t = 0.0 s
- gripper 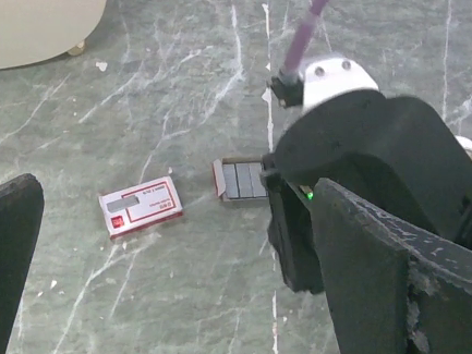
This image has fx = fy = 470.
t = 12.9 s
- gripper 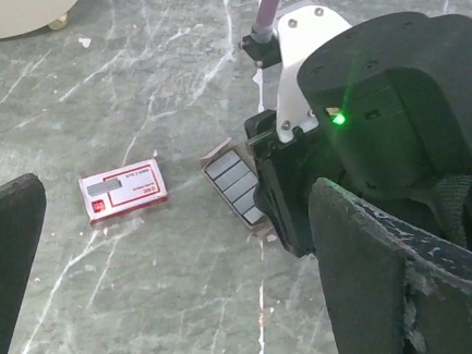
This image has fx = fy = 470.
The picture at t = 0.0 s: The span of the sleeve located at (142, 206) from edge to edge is 3.6cm.
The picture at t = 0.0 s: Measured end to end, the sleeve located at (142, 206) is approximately 6.6cm.
